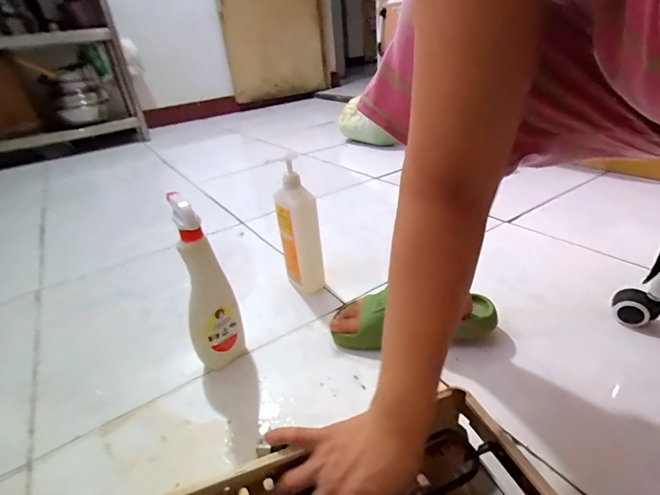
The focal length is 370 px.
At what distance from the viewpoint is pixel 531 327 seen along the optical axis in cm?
56.6

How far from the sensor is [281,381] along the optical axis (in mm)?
545

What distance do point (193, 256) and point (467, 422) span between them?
38.4 cm

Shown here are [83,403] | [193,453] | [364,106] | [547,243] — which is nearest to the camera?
[364,106]

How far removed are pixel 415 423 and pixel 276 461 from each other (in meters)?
0.137

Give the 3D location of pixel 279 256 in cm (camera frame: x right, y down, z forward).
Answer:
(-14.5, 2.6, 106.6)

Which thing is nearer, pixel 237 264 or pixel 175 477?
pixel 175 477

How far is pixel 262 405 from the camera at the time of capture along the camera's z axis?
20.14 inches

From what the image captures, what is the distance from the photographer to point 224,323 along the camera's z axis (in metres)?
0.551

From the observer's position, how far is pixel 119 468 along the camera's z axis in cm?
44.3

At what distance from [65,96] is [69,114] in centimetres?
18.2

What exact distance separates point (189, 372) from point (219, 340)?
0.125m

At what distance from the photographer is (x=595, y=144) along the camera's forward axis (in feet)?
1.299

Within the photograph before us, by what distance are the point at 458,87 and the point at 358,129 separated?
1.355m

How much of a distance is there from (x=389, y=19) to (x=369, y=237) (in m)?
1.661

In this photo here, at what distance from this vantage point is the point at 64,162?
177.8 centimetres

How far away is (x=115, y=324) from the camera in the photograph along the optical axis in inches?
26.85

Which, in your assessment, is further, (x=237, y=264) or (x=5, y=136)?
(x=5, y=136)

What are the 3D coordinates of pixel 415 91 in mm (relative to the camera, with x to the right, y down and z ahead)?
(66, -120, 286)

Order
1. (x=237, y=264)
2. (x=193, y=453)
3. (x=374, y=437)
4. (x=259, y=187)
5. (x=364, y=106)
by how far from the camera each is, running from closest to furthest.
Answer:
(x=374, y=437), (x=364, y=106), (x=193, y=453), (x=237, y=264), (x=259, y=187)

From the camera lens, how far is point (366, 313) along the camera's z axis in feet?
1.873

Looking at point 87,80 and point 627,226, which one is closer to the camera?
point 627,226

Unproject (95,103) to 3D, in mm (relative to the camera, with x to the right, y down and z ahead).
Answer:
(-1295, -791, 2048)
